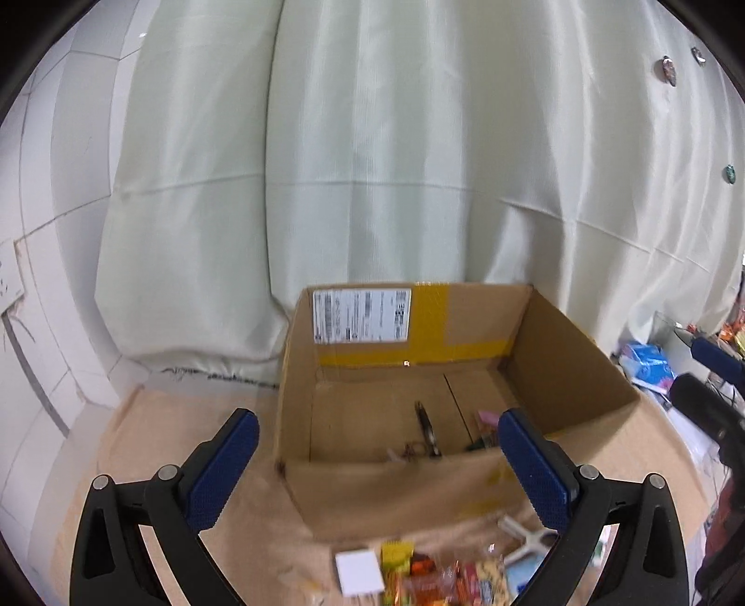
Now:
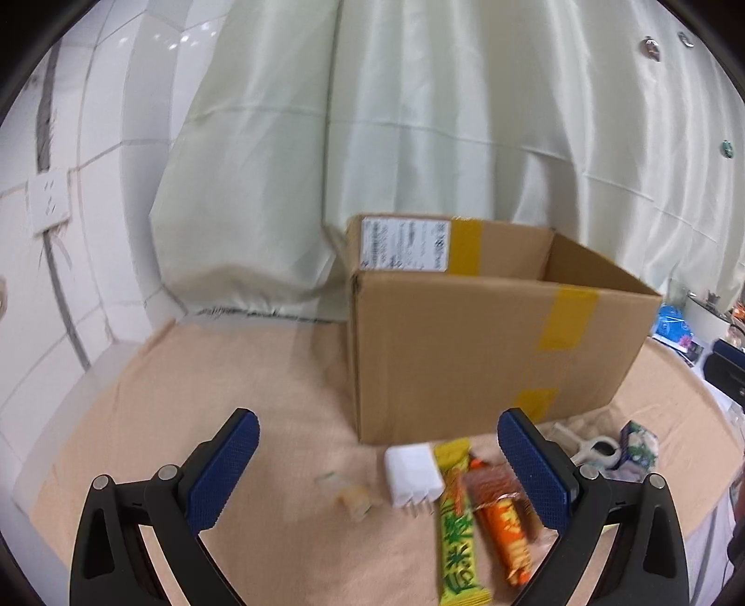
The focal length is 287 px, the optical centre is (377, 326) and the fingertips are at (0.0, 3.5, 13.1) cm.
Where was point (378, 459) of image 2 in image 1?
[331, 556]
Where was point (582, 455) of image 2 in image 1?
[526, 548]
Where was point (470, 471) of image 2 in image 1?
[410, 576]
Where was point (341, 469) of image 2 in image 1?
[298, 564]
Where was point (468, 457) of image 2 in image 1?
[410, 561]
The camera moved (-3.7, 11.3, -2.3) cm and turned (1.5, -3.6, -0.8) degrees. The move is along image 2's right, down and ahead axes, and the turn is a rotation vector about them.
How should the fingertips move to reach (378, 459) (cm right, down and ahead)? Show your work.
In image 1: (331, 556)
Lens distortion: too large to triangulate
Depth by eye ≈ 23.5 cm
Right of the camera ≈ 0.1 cm
Down from the camera ≈ 11.8 cm
Offset = (right, down, depth) − fingertips = (0.1, 11.8, 23.5) − (0.0, 3.5, 13.1) = (0.1, 8.3, 10.4) cm
Is that point where the fingertips would close? no
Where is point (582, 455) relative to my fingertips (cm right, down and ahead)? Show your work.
In image 1: (526, 548)
Lens distortion: too large to triangulate
Depth by eye ≈ 20.8 cm
Right of the camera ≈ 20.2 cm
Down from the camera ≈ 12.7 cm
Offset = (right, down, depth) − fingertips = (20.2, 12.7, 20.8) − (0.0, 3.5, 13.1) = (20.2, 9.2, 7.7) cm
Is that point where the fingertips would close? no
